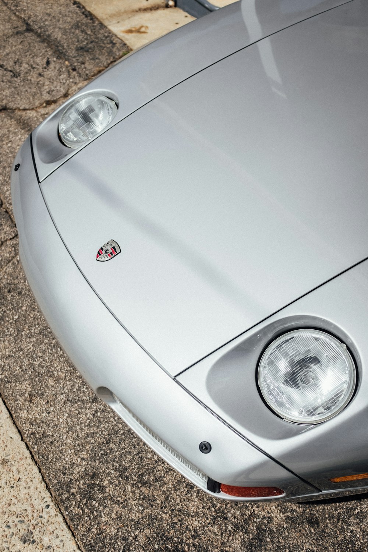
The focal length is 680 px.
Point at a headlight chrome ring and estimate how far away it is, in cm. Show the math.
Pixel: (306, 376)
Endpoints: (257, 374), (356, 379)
Apparent size = √((356 − 257)² + (379 − 374)²) = 99 px
Physical size ≈ 19.8 cm
Distance from the camera = focal length × physical size / apparent size = 680 × 19.8 / 99 = 136.0 cm
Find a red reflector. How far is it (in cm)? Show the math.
Pixel: (250, 491)
Endpoints: (220, 489), (283, 493)
Apparent size = √((283 − 220)² + (493 − 489)²) = 63 px
Physical size ≈ 13.1 cm
Distance from the camera = focal length × physical size / apparent size = 680 × 13.1 / 63 = 141.4 cm
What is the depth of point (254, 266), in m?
1.453
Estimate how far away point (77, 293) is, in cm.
152.6
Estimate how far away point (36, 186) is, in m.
1.696
